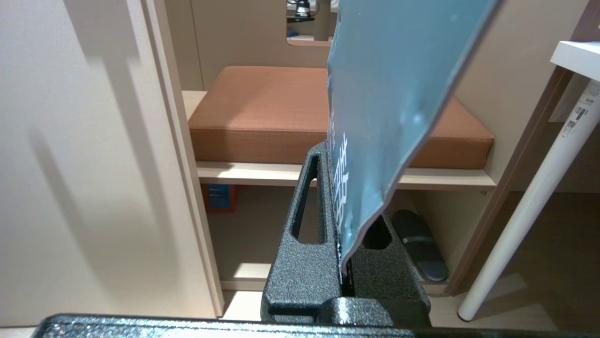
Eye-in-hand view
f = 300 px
Q1. What's the camera's distance to the spot at pixel column 102, row 26?
A1. Roughly 39.8 centimeters

Q2. What's the camera's distance to the spot at pixel column 297, row 149?
A2. Roughly 67.9 centimeters

Q3. What's the camera's distance to the spot at pixel column 219, row 187?
A3. Roughly 100.3 centimeters

Q4. What's the camera's distance to the spot at pixel column 525, row 51?
A4. Roughly 58.3 centimeters

Q5. What's the camera's distance to the spot at pixel column 554, row 258?
A5. Roughly 102.9 centimeters

Q6. What's the camera's distance to the spot at pixel column 93, row 172?
A6. Roughly 52.7 centimeters

